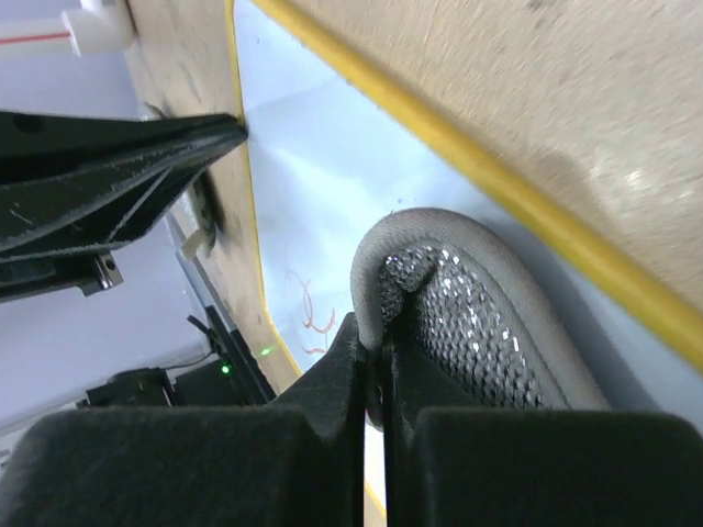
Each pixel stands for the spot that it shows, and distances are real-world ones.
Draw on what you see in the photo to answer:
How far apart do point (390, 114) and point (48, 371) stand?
0.805 meters

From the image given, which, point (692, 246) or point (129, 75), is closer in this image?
point (692, 246)

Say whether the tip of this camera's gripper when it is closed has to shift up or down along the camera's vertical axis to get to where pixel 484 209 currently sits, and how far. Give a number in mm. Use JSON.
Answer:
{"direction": "up", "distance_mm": 40}

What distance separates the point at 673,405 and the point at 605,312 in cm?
1.9

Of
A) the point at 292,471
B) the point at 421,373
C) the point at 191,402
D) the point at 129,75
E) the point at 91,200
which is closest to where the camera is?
the point at 292,471

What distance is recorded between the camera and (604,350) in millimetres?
88

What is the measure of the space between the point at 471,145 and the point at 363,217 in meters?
0.060

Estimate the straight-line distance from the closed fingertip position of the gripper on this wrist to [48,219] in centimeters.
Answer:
12.6

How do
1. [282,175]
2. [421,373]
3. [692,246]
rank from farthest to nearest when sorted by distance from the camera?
[282,175] → [421,373] → [692,246]

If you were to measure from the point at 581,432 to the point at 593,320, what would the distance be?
65 mm

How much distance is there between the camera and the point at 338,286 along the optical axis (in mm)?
195

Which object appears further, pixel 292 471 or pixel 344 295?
pixel 344 295

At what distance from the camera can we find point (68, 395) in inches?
31.11

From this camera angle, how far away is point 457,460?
0.031 meters

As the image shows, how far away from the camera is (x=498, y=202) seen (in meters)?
0.100

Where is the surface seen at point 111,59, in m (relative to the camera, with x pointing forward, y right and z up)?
(0.554, -0.270, 0.230)

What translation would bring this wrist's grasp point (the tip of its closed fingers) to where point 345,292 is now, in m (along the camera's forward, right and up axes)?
(0.044, -0.010, 0.017)

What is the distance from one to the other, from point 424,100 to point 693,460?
9.8 centimetres

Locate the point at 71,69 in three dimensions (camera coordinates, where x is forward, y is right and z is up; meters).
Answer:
(0.543, -0.307, 0.214)

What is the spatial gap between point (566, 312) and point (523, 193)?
26mm

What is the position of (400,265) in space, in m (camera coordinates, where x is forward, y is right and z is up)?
(0.113, 0.012, 0.000)

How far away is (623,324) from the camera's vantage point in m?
0.083

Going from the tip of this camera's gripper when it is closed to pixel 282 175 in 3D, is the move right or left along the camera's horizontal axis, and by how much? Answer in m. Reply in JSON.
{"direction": "left", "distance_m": 0.037}

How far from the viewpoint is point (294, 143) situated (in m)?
0.188

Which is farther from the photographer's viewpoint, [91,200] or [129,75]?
[129,75]

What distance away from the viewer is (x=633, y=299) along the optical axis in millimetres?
79

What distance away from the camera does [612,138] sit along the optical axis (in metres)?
0.074
